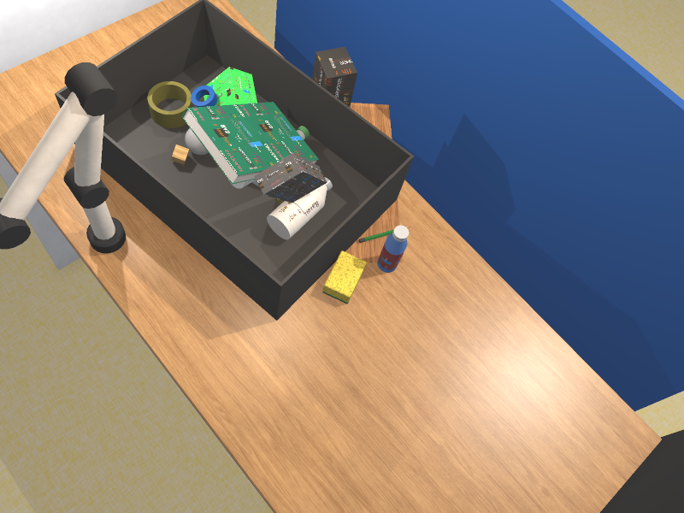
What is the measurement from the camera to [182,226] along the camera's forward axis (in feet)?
4.155

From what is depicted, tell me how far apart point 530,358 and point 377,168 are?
1.700 ft

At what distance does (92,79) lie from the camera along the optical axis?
36.70 inches

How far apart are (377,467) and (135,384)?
3.833 ft

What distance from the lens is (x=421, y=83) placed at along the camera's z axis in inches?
64.79

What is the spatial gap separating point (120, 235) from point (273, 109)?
1.364ft

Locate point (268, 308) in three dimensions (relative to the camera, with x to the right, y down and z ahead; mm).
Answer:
(-147, 102, 1256)

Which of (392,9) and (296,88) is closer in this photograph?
(296,88)

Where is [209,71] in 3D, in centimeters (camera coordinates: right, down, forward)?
(-32.1, -44.7, 153.2)

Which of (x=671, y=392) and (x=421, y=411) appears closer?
(x=421, y=411)

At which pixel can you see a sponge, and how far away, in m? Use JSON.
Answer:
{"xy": [344, 277], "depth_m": 1.293}

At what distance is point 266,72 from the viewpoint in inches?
56.46

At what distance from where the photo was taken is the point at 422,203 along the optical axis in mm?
1447

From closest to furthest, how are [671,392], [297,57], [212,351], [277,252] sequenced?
[212,351]
[277,252]
[671,392]
[297,57]

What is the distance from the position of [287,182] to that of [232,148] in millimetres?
137

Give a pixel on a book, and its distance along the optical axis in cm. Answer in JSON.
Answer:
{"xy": [245, 138], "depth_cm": 124.9}

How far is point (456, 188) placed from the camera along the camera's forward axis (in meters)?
1.782

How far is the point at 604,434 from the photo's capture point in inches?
49.54

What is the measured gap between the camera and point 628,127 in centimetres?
123.7
